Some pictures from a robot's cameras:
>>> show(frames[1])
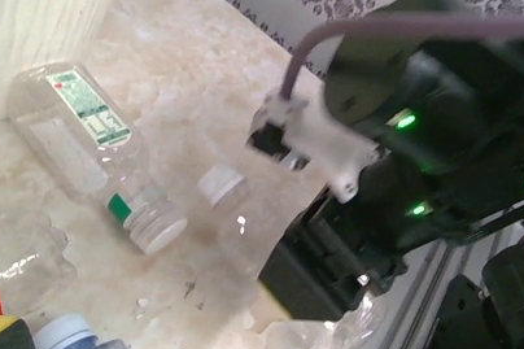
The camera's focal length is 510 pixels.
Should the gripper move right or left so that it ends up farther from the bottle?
right
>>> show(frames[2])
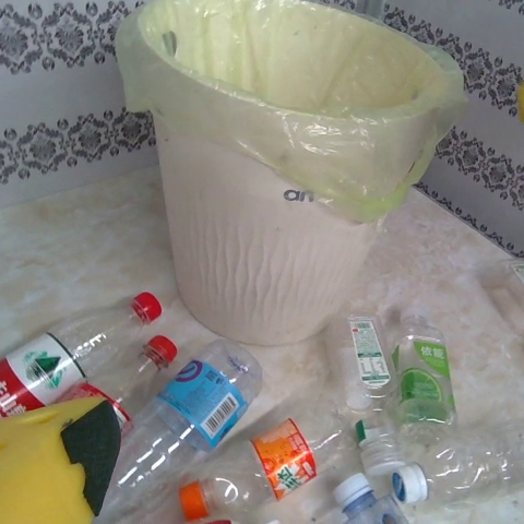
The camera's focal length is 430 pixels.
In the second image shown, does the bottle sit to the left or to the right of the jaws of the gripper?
left
